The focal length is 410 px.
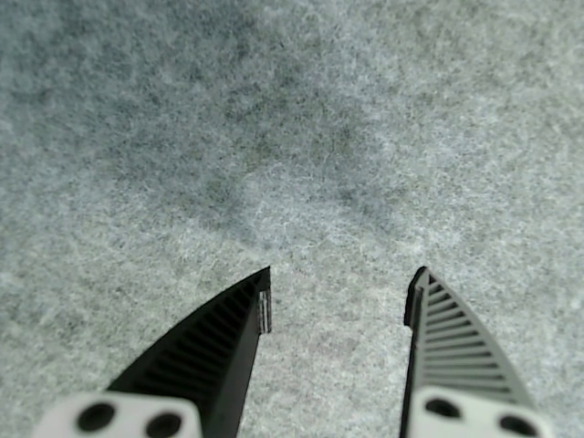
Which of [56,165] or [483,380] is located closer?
[483,380]

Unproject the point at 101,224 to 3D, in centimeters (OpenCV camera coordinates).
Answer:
(-6.1, 0.3, 14.0)

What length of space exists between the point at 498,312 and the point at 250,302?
9.5 centimetres

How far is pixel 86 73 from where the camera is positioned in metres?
0.128

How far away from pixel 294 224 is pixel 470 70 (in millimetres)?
75

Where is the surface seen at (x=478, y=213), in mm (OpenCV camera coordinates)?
(66, 0, 143)

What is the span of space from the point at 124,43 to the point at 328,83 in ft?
0.210

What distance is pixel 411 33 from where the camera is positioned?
12.7 cm

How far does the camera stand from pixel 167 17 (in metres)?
0.126

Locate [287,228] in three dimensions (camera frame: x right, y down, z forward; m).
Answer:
(0.001, 0.005, 0.142)

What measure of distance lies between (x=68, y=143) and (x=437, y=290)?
0.120 meters

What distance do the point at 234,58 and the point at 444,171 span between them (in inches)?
3.05

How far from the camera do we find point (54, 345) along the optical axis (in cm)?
14.9

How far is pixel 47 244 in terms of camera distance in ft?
0.459

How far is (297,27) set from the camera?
0.128 meters

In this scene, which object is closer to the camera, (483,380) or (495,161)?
(483,380)

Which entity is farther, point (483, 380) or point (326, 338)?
point (326, 338)

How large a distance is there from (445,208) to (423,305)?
1.92 inches

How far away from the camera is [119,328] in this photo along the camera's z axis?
0.149 metres

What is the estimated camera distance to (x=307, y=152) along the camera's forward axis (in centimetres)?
13.7

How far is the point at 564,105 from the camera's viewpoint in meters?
0.136
